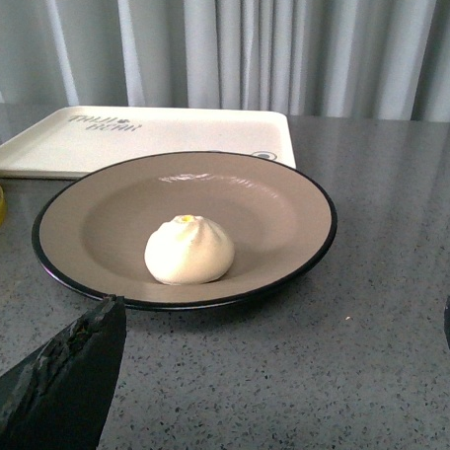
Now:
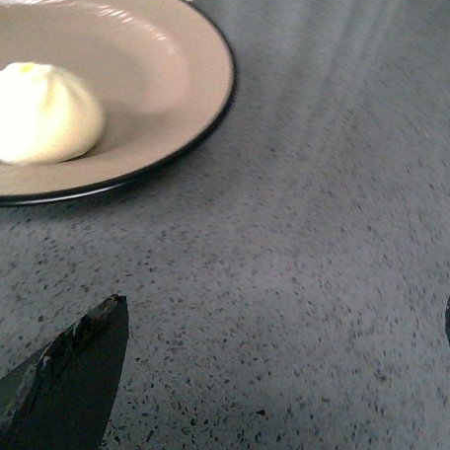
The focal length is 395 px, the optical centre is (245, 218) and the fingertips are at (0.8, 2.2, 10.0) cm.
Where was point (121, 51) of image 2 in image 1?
[245, 207]
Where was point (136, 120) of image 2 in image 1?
[257, 255]
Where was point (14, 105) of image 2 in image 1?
[176, 242]
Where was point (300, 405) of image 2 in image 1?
out of view
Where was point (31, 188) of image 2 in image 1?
[182, 299]
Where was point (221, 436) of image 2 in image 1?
out of view
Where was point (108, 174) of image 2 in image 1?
[237, 290]
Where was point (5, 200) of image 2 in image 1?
[160, 306]
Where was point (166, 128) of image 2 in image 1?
[280, 259]
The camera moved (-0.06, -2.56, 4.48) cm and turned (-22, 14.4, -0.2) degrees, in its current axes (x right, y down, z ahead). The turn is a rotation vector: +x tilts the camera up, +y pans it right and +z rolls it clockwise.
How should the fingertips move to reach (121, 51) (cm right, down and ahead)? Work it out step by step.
Match in image 1: (245, 207)
Lens distortion: small
Corrected for the turn = (245, 207) rotated by (22, -14.4, 0.2) degrees = (138, 41)
Parallax in x = 138 - 121 = 17 px
Pixels from centre = 138 - 245 = -107 px
Depth = (focal length · move right - pixels from centre · move ahead) / parallax = (395 · (-0.06) - (-107) · 4.48) / 17 = (-23.7 - (-479.36)) / 17 = 455.66 / 17 = 26.8 cm
Right of the camera ≈ -8.5 cm
Down from the camera ≈ -11.5 cm
Offset = (right, down, depth) - fingertips = (-8.5, -11.5, 26.8) - (0.8, 2.2, 10.0) = (-9.3, -13.7, 16.8) cm
If I closed now, would that point be between the fingertips? no
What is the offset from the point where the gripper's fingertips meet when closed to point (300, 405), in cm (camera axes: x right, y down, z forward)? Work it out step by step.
Match in image 1: out of view, so can't triangulate
Estimated depth ≈ 17.2 cm
Right of the camera = (x - centre x) · depth / focal length = (300 - 245) · 17.2 / 395 = 2.4 cm
Down from the camera = (y - centre y) · depth / focal length = (405 - 218) · 17.2 / 395 = 8.1 cm
Offset = (right, down, depth) - fingertips = (2.4, 8.1, 17.2) - (0.8, 2.2, 10.0) = (1.6, 5.9, 7.2) cm
If I closed now, would that point be between the fingertips? no
